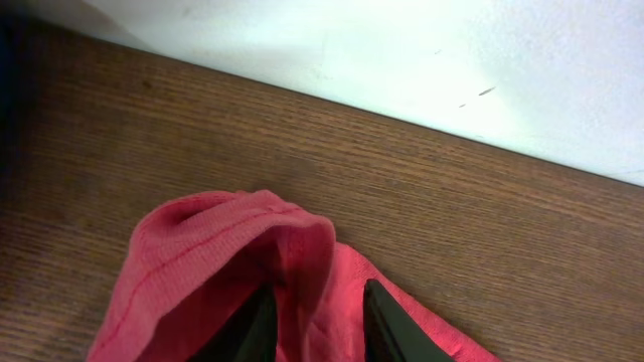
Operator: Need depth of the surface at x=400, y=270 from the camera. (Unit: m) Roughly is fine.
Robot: 0.14 m.
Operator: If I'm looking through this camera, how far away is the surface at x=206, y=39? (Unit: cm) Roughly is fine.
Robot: 13 cm.
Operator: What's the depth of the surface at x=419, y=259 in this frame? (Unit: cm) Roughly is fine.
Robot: 14 cm.
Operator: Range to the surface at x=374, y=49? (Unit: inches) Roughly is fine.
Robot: 5 in.
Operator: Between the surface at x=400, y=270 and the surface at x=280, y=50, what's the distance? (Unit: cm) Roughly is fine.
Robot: 10 cm.
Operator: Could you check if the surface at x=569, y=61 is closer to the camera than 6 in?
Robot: Yes.
